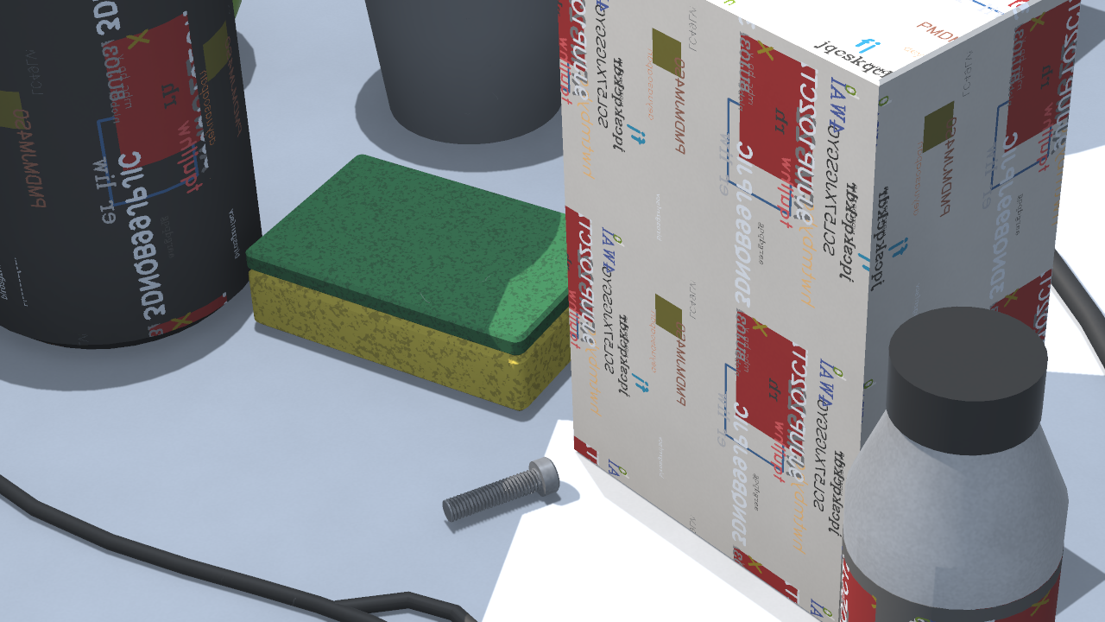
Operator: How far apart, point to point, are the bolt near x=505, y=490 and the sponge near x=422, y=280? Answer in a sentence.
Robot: Measured point to point, the bolt near x=505, y=490 and the sponge near x=422, y=280 are 7.1 cm apart.
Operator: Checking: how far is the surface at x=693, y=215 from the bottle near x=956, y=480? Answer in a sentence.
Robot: The real-world distance between the surface at x=693, y=215 and the bottle near x=956, y=480 is approximately 10.4 cm.
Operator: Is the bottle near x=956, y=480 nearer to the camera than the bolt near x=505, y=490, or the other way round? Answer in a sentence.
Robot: Comparing the bolt near x=505, y=490 and the bottle near x=956, y=480, the smaller distance from the camera belongs to the bottle.
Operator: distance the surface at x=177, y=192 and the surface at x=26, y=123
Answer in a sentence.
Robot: The surface at x=26, y=123 lies at a distance from the surface at x=177, y=192 of about 4.5 cm.
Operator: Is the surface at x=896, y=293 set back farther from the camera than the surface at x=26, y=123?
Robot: No.
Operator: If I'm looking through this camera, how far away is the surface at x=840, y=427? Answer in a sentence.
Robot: The surface at x=840, y=427 lies at roughly 52.9 cm from the camera.
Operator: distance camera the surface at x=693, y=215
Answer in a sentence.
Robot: The depth of the surface at x=693, y=215 is 53.8 cm.
